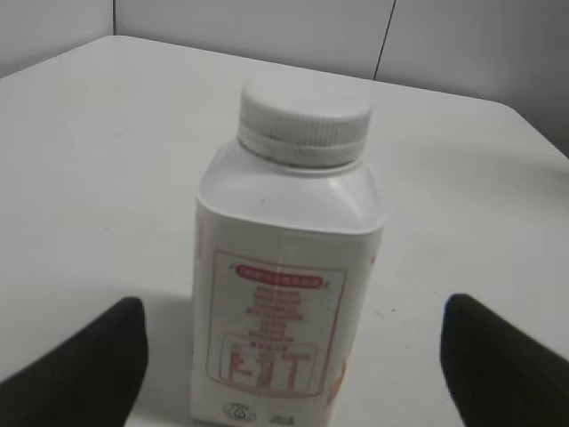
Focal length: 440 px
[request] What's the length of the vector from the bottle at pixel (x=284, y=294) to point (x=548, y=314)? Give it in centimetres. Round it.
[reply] 19
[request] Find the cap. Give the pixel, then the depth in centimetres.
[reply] (x=304, y=120), 12 centimetres
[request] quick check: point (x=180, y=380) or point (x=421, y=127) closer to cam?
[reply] point (x=180, y=380)
